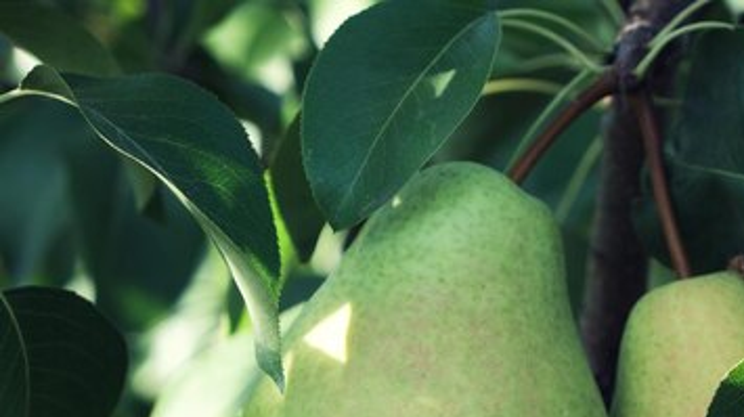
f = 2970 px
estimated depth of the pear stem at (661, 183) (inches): 26.3
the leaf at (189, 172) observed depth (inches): 22.8
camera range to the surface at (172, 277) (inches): 35.2
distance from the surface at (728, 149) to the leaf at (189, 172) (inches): 5.3
